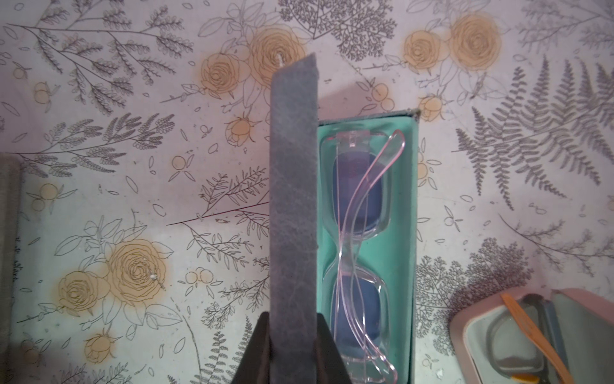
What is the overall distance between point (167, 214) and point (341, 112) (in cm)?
14.0

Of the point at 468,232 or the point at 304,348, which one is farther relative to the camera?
the point at 468,232

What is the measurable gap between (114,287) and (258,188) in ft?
0.39

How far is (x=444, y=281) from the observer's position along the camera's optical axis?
0.16 metres

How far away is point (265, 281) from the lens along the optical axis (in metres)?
0.15

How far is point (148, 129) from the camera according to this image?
0.15 m

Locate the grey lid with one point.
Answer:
(292, 200)

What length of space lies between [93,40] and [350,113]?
0.18m

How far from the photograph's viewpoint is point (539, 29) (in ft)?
0.52

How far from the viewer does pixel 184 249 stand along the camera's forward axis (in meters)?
0.15

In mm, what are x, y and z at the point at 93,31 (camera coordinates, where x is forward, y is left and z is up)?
(146, 140, 107)

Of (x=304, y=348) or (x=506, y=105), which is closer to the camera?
(x=304, y=348)

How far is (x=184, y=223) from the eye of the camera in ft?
0.49

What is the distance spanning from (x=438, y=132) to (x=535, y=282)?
0.13m

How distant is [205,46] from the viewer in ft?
0.49

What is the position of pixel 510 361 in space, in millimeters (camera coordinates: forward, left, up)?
(163, -161, -116)

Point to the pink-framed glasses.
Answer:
[362,186]

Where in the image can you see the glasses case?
[403, 232]

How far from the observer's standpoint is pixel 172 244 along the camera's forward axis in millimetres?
151
